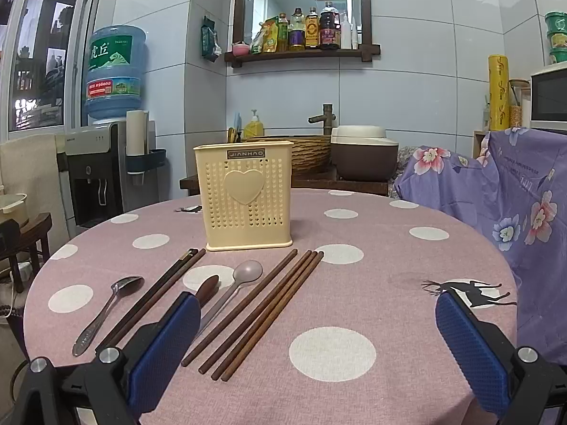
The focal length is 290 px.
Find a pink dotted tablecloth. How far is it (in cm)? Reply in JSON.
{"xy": [317, 401], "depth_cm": 17.0}
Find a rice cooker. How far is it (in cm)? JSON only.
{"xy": [361, 156], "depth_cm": 92.8}
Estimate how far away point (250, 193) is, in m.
0.409
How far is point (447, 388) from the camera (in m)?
0.171
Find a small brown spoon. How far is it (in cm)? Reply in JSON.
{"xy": [208, 287], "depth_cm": 29.9}
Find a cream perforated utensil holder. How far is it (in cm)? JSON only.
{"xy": [246, 195], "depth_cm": 40.8}
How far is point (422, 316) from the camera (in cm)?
26.4
